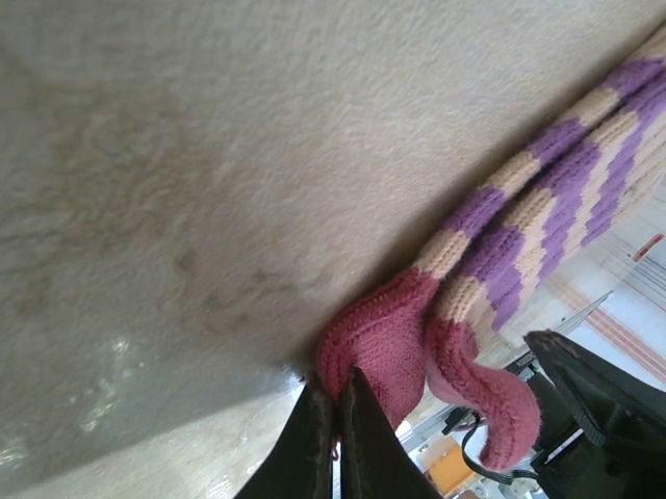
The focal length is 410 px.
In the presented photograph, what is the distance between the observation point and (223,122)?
3.9 cm

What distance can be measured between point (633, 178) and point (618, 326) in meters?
0.63

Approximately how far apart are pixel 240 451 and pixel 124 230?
8.5 centimetres

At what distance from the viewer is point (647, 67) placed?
3.16 inches

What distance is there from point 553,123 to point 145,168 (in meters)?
0.08

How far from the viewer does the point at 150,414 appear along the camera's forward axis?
67mm

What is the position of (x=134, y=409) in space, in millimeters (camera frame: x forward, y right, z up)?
(64, -31, -26)

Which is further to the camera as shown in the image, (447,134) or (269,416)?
(269,416)

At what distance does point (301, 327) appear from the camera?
7.9 cm

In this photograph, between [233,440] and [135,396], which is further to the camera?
[233,440]

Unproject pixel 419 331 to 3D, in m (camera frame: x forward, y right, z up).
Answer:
(0.092, 0.021, -0.019)

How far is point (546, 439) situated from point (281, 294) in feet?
1.43

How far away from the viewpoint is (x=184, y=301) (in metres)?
0.05

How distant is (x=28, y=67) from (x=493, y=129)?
0.07 meters

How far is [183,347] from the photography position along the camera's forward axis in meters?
0.06

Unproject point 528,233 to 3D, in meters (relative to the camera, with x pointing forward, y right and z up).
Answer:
(0.089, 0.044, 0.003)

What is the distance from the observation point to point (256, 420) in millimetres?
98

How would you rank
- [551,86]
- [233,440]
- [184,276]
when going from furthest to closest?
[233,440] → [551,86] → [184,276]

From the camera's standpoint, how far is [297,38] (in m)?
0.04

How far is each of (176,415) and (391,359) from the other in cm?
4.6

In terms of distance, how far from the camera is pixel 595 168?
0.299 feet

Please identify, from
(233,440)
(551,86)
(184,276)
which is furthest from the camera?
(233,440)

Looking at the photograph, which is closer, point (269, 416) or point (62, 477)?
point (62, 477)
